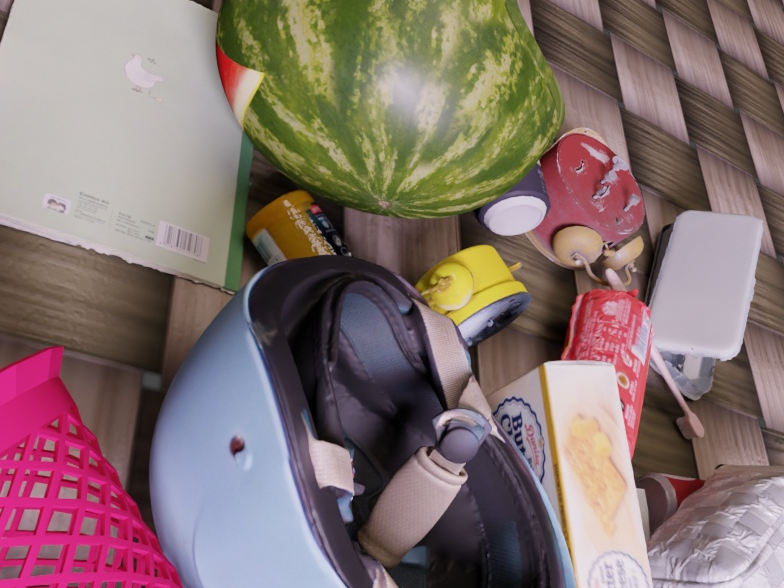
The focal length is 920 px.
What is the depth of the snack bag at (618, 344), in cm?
75.8
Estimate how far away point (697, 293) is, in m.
0.853
